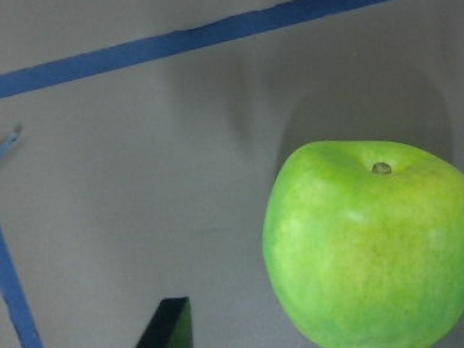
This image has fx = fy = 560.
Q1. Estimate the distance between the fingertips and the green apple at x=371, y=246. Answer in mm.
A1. 25 mm

